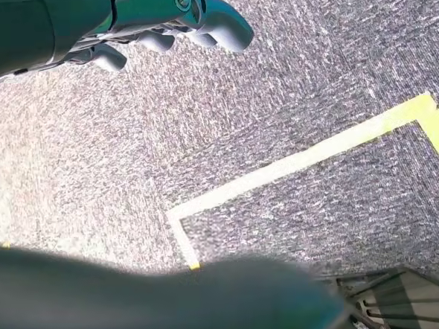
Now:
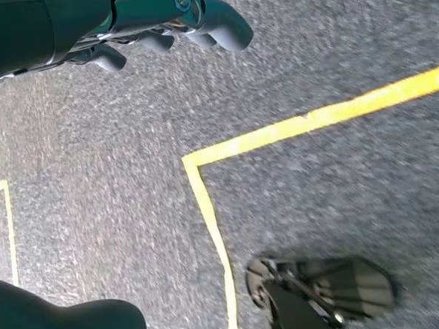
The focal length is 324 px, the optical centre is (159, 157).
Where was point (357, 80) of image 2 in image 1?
[308, 132]
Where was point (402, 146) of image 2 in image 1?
[354, 189]
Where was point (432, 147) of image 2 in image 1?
[380, 189]
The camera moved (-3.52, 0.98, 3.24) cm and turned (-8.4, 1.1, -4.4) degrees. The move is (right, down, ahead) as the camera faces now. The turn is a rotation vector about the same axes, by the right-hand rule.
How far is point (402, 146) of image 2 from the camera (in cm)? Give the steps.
In image 1: (354, 189)
Lens distortion: small
Corrected for the turn = (354, 189) rotated by (8.4, -1.1, 4.4) degrees = (343, 156)
Shift in x = 343 - 402 = -59 px
Pixels from centre = 343 - 159 = 184 px
Depth = (focal length * move right - pixels from centre * move ahead) / shift = (324 * (-3.52) - 184 * 3.24) / (-59) = (-1140.48 - 596.16) / (-59) = -1736.64 / (-59) = 29.4 cm
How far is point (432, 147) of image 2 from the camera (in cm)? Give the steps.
In image 1: (380, 189)
Lens distortion: too large to triangulate
Depth: about 27.7 cm
